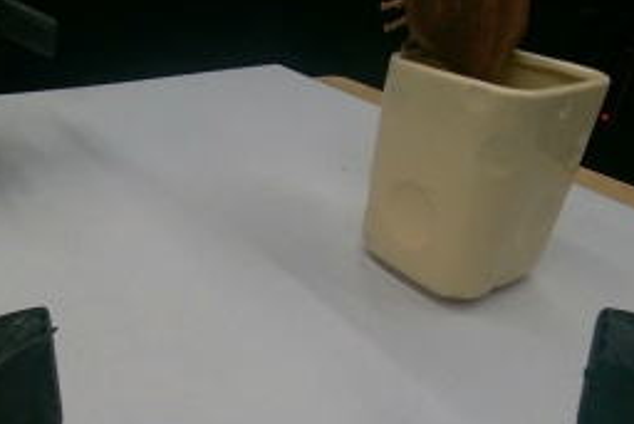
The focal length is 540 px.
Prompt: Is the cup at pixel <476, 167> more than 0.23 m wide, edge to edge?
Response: nope

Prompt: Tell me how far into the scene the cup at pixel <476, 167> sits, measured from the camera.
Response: About 232 mm from the camera.

